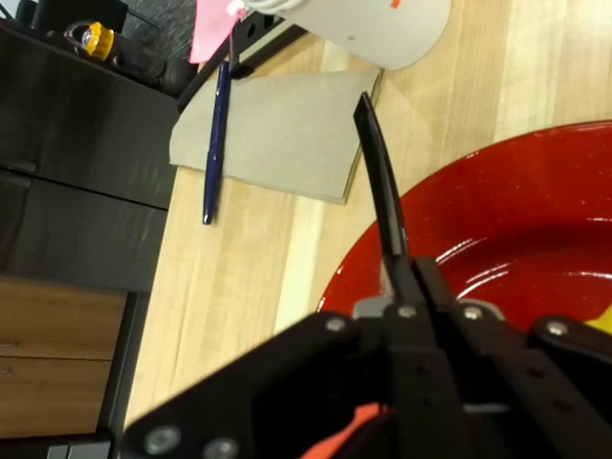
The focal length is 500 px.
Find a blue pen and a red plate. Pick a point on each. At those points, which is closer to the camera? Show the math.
Blue pen: at (224, 80), depth ≈ 41.4 cm
Red plate: at (586, 211), depth ≈ 18.7 cm
Compare the depths: 18.7 < 41.4
Closer: red plate
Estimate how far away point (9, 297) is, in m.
2.07
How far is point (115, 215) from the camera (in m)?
2.28
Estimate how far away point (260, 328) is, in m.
0.32
